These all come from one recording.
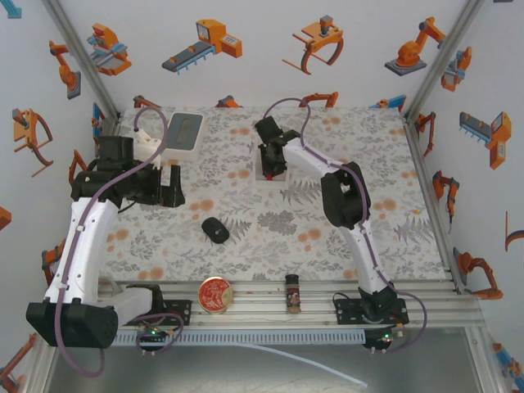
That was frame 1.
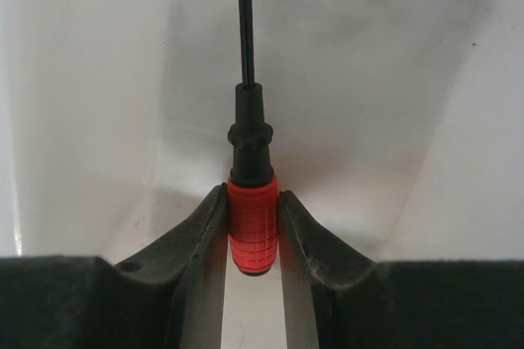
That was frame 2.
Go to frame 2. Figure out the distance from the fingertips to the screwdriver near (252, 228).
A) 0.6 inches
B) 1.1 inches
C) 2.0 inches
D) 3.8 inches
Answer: A
